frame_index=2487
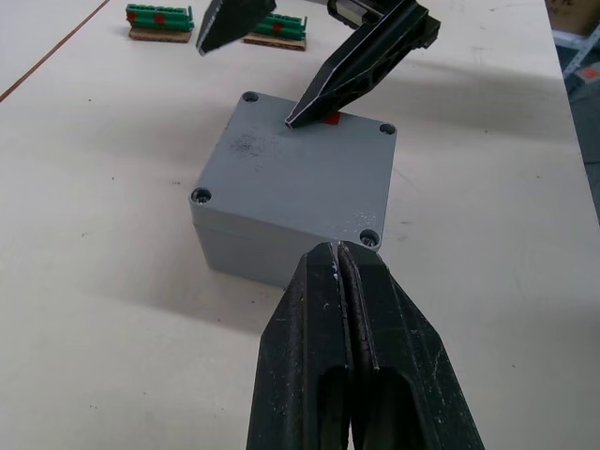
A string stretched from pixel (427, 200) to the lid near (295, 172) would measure 105 mm.
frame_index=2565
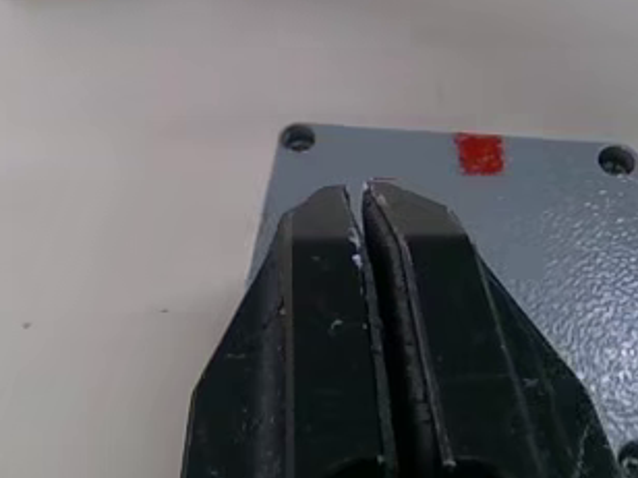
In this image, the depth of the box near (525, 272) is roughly 154 mm.
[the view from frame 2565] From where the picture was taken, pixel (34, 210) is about 232 mm away.
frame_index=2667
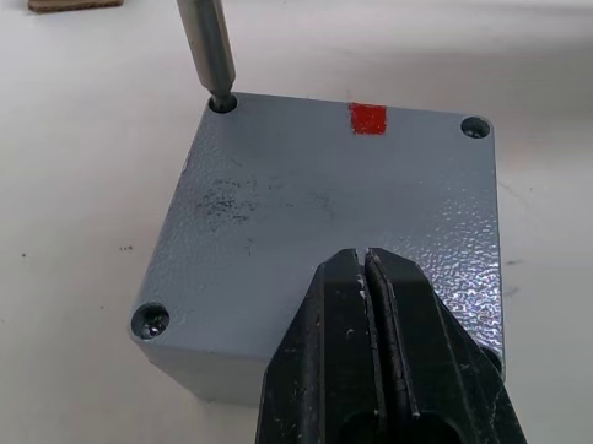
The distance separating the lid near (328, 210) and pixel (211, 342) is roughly 38 mm.
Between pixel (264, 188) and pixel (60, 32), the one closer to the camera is pixel (264, 188).
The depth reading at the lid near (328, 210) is 108 mm.
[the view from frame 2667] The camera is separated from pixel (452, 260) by 101 mm.
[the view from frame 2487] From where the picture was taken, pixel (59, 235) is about 182 mm away.
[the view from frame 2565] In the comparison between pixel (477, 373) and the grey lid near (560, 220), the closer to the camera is pixel (477, 373).
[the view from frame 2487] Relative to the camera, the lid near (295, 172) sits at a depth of 148 mm.
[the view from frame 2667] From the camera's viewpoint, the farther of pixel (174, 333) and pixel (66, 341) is pixel (66, 341).
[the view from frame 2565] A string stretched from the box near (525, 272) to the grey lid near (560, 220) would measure 14 mm.
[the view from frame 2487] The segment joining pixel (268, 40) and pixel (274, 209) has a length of 200 mm.
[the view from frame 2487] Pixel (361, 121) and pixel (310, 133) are 26 mm apart.
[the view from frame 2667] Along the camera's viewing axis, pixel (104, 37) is 223 mm out.
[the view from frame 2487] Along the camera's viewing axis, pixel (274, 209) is 137 mm out.
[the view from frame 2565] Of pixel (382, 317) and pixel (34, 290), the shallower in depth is pixel (382, 317).
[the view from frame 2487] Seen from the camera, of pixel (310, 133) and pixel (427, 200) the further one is pixel (427, 200).
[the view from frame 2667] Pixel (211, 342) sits 93 mm from the camera.
